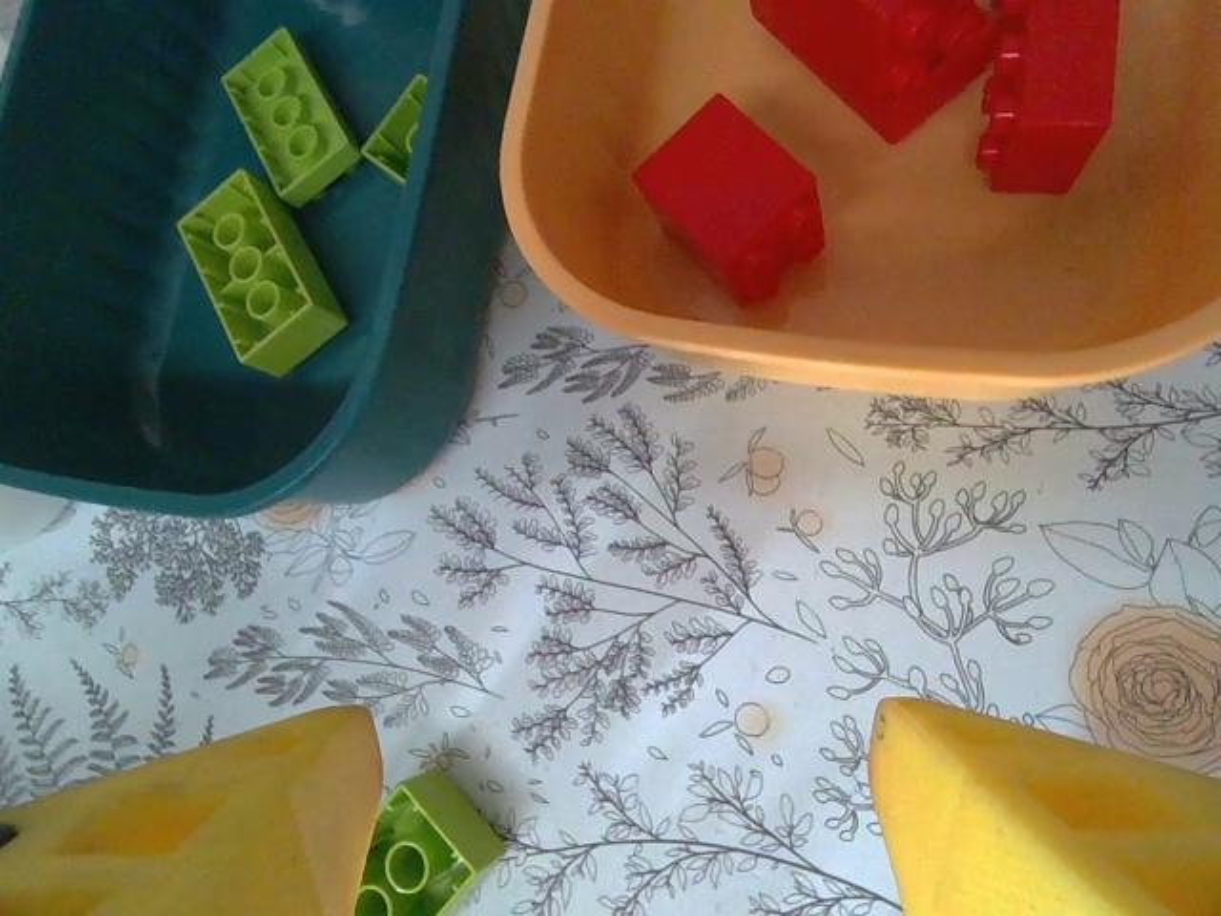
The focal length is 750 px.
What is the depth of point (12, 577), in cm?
28.7
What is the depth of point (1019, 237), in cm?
19.6
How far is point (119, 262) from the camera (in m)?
0.268
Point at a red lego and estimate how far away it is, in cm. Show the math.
Location: (722, 186)
Edge pixels: (673, 136), (800, 263)
Span in the image = √((800 - 673)² + (263 - 136)²) = 180 px
Actual span ≈ 4.8 cm
Distance from the camera = focal length × actual span / span in the image = 750 × 4.8 / 180 = 20.0 cm
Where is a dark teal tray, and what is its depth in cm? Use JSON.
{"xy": [128, 401], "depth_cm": 27.0}
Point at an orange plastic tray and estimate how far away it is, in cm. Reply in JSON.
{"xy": [951, 287], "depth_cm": 19.9}
